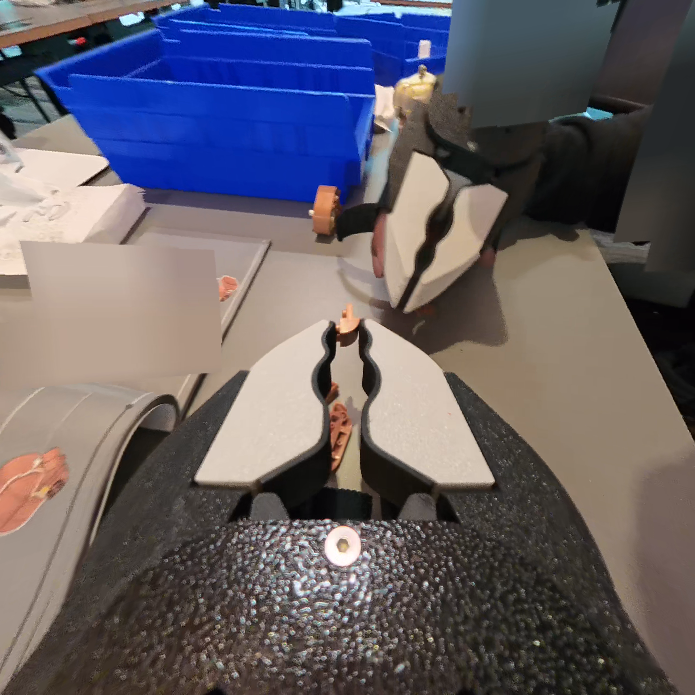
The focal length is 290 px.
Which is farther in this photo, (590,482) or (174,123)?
(174,123)

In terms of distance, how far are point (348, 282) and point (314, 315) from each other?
1.89 inches

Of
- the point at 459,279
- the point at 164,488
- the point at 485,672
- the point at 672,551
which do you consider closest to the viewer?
the point at 485,672

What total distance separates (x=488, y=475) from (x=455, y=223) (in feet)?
0.51

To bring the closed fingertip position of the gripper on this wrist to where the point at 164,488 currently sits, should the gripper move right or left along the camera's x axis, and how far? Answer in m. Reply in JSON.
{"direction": "left", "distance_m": 0.038}

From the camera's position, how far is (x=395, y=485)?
0.07 metres

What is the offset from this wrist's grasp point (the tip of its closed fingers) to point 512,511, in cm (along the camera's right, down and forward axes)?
(3.4, 4.3, -8.5)

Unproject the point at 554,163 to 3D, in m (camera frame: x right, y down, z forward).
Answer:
(0.190, -0.169, 0.268)

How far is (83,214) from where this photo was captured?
26.0cm

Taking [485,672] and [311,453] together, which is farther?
[311,453]

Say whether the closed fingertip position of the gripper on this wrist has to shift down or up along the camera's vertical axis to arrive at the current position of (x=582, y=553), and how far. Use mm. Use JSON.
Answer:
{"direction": "down", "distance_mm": 47}

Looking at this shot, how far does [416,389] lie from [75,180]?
47.8cm

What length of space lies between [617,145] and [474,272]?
0.18m

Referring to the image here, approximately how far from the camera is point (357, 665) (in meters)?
0.04

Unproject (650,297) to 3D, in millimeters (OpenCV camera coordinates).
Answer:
(404, -66, 388)

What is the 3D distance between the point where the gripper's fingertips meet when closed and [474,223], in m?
0.11

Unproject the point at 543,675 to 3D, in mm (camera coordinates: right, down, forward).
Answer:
(25, 42, 37)

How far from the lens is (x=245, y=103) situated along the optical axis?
25.4 centimetres

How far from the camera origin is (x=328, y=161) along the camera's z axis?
28.9 centimetres

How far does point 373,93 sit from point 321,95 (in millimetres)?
214

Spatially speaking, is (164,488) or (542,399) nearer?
(164,488)

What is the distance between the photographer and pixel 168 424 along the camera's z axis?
0.17 m

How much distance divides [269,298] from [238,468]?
0.650 ft

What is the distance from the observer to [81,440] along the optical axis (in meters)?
0.14

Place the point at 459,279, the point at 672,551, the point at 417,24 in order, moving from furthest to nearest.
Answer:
1. the point at 417,24
2. the point at 459,279
3. the point at 672,551

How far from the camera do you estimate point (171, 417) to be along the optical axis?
17.5 cm

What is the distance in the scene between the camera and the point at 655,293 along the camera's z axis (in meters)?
0.39
